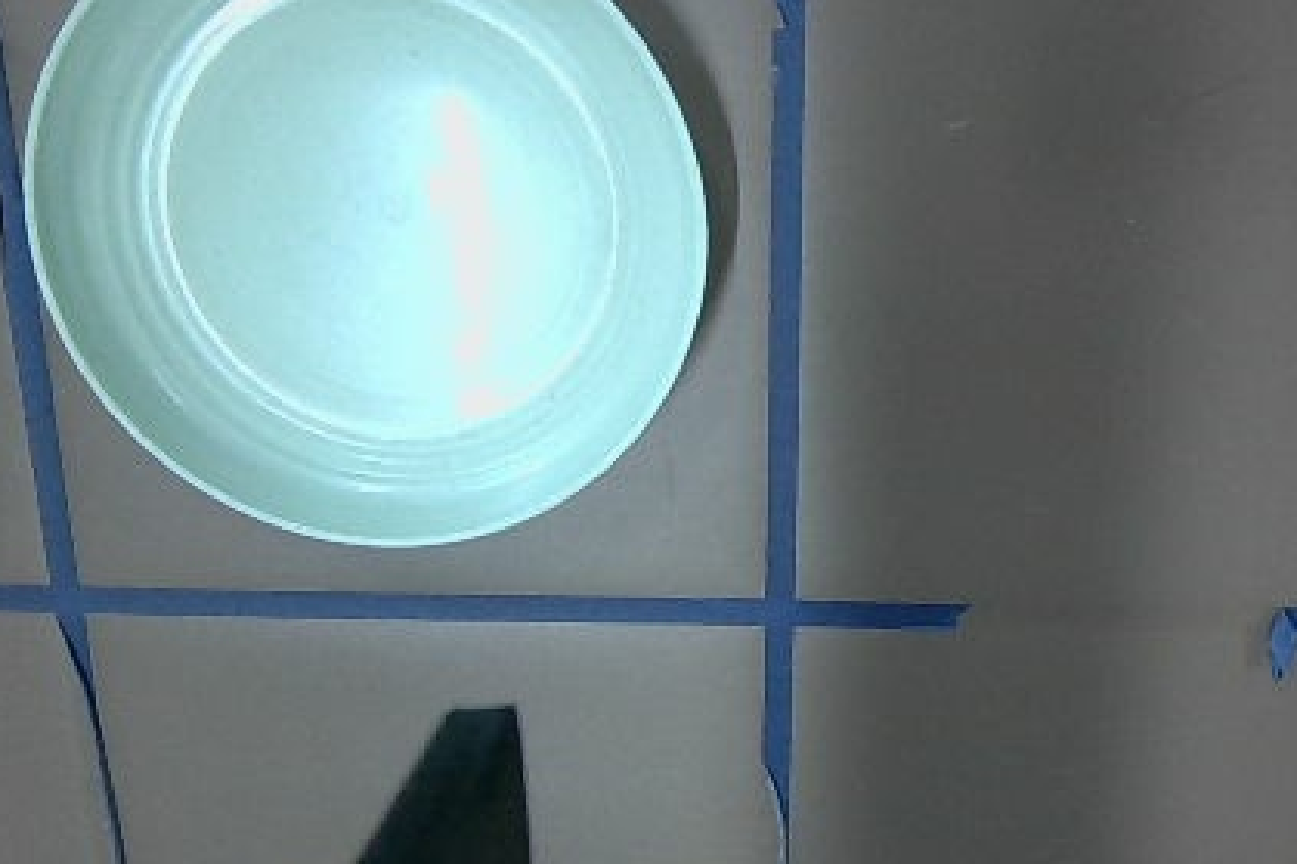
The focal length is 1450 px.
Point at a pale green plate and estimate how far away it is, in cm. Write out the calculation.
Position in the image: (360, 205)
Opposite edges: (26, 210), (704, 210)
Apparent size = 704 - 26 = 678 px
Real size ≈ 19.9 cm
Depth = focal length × real size / apparent size = 1450 × 19.9 / 678 = 42.6 cm
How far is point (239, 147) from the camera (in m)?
0.434
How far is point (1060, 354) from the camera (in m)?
0.461
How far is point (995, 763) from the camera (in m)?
0.505
